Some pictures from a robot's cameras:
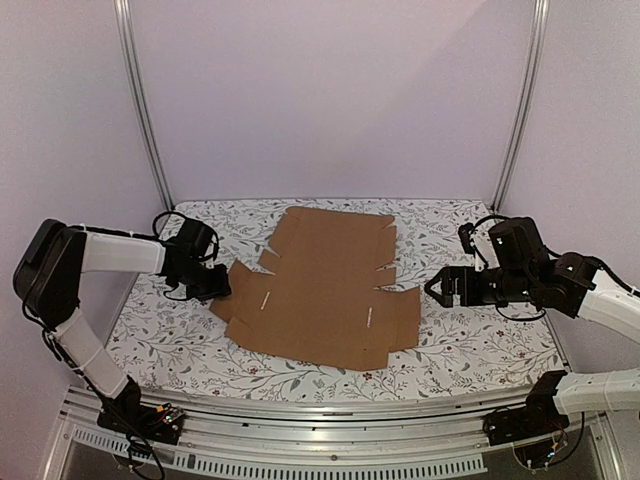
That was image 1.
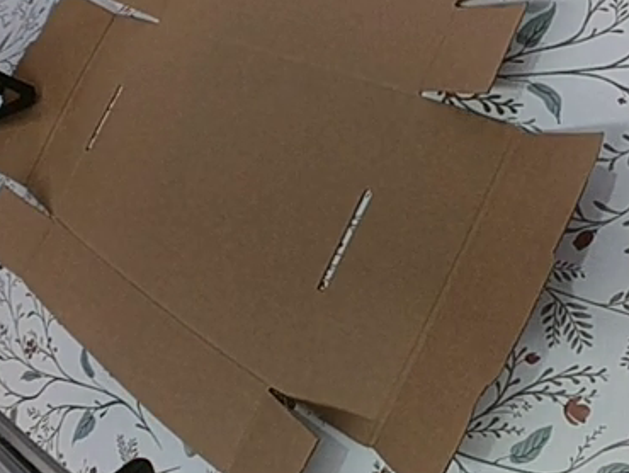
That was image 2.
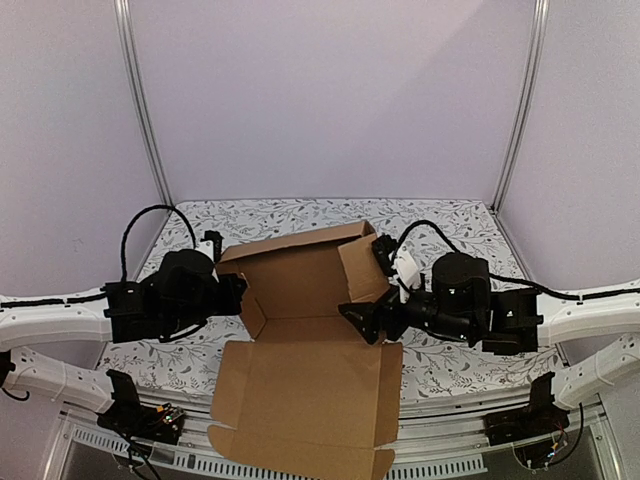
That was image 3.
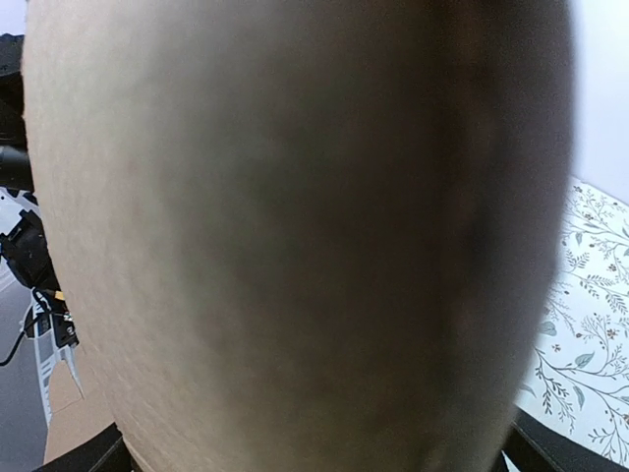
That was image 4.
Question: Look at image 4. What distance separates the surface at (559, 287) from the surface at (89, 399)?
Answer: 58.5 centimetres.

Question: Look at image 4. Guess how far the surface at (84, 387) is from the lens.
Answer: 31.0 centimetres.

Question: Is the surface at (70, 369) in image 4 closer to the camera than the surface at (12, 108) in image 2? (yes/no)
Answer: Yes.

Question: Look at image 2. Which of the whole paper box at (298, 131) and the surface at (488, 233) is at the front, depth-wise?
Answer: The surface at (488, 233).

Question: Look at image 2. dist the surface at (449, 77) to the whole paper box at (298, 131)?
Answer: 9.8 centimetres.

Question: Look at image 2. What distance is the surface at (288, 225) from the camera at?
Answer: 33.4 centimetres.

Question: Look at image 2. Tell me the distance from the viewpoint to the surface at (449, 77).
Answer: 29.9 centimetres.

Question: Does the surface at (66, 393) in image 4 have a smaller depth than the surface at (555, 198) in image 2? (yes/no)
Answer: No.

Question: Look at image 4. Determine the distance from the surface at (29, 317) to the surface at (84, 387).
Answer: 21.8 centimetres.

